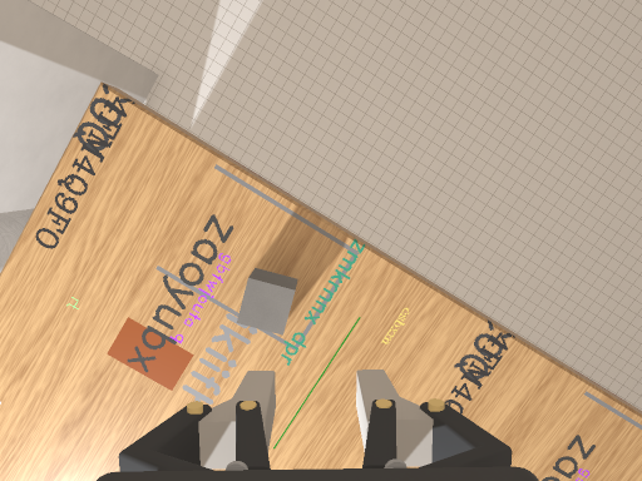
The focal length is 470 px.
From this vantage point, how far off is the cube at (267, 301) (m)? 0.296 m
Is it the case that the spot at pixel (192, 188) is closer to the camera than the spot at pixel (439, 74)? yes
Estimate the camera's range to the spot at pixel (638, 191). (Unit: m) 1.178 m
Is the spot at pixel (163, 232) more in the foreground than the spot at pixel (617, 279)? yes
